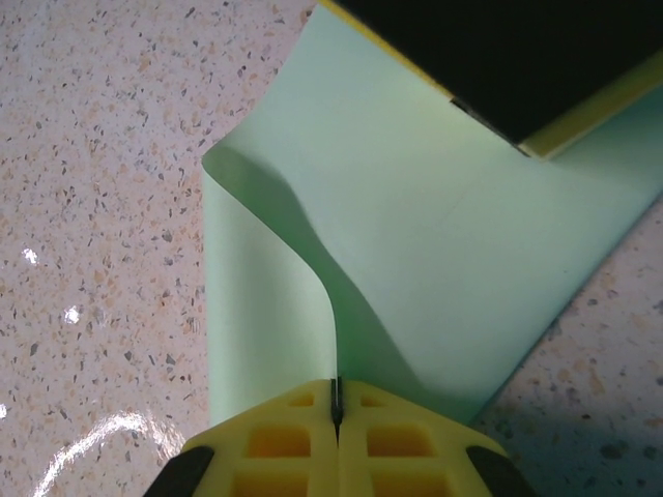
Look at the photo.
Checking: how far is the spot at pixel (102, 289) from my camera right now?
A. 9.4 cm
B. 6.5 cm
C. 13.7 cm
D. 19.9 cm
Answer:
C.
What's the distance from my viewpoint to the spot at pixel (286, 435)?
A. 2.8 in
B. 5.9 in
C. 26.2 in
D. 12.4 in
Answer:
A.
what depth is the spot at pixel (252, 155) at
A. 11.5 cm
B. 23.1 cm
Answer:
A.
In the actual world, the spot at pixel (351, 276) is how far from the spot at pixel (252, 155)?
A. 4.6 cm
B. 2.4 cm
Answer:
A.
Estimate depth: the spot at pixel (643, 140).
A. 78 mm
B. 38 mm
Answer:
A.
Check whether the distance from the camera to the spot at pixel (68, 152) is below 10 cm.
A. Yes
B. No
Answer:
B.
